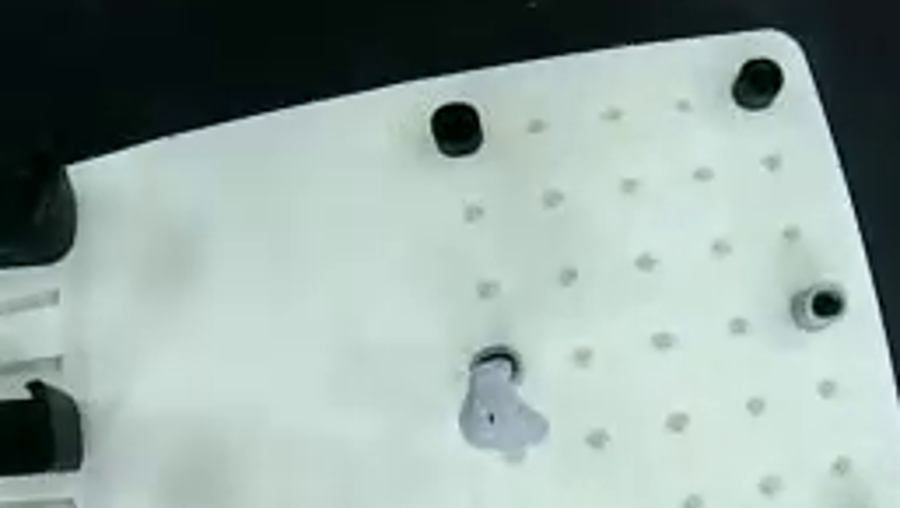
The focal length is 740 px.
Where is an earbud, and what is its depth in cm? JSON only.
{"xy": [499, 401], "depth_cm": 14.3}
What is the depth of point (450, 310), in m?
0.179
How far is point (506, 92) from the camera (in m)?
0.191
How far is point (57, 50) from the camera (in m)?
0.209
